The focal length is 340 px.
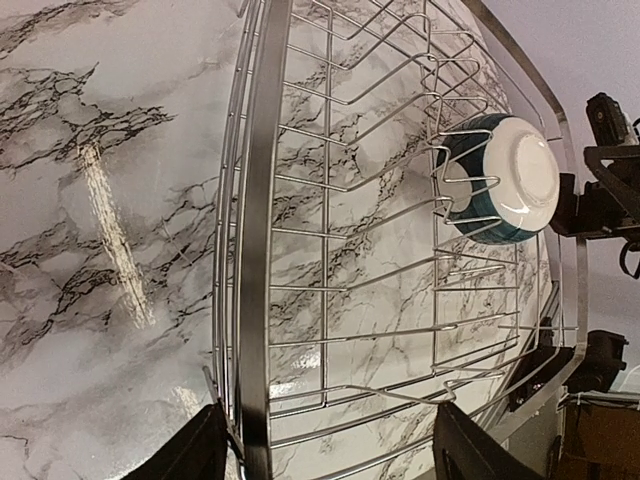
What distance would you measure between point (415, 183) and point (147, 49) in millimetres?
239

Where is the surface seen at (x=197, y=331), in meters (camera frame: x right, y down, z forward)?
(-0.069, 0.045, 0.169)

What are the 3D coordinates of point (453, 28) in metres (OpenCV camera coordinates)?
(0.188, -0.323, 0.404)

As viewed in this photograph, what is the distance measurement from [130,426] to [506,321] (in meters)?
0.430

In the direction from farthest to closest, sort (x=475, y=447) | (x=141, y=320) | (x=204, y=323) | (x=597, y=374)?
(x=597, y=374) > (x=204, y=323) > (x=141, y=320) > (x=475, y=447)

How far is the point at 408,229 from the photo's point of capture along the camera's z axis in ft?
0.923

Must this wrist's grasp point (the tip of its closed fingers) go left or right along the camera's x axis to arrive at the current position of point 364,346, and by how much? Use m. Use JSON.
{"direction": "right", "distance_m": 0.027}

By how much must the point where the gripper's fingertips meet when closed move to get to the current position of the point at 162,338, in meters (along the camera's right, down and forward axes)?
(-0.086, -0.006, 0.064)

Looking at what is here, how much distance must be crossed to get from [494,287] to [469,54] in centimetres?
34.3

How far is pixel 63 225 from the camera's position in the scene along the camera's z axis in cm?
13.0

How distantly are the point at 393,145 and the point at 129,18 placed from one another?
0.227 m

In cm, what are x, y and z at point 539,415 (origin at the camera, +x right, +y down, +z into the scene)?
(40.3, 31.9, 49.6)

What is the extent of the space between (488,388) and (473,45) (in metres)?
0.507

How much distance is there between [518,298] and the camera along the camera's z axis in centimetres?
43.0

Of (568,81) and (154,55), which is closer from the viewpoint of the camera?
(154,55)

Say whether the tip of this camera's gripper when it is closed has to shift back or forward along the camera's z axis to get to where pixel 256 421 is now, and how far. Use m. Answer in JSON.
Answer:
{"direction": "back", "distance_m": 0.017}

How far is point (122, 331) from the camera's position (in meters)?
0.145

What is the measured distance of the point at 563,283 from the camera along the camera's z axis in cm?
57.1

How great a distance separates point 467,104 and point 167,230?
0.389 metres

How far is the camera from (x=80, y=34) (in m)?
0.132

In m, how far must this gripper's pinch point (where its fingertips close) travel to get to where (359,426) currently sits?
0.163

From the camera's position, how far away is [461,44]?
41.0 cm

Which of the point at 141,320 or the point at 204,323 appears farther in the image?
the point at 204,323

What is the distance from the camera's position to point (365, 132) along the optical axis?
0.260 meters

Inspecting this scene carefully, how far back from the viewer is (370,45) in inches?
10.98

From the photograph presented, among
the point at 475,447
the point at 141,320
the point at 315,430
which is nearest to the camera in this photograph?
the point at 475,447

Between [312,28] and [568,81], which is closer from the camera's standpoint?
[312,28]
